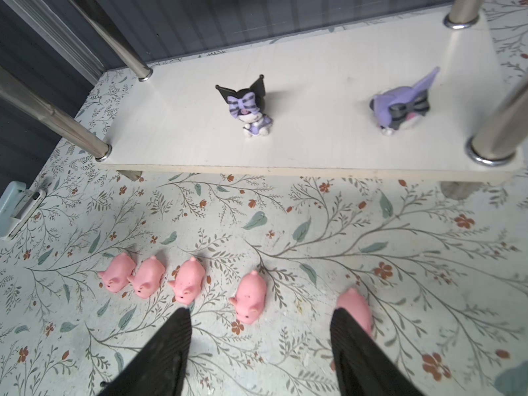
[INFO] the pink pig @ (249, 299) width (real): 32 mm.
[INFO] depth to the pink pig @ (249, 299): 226 mm.
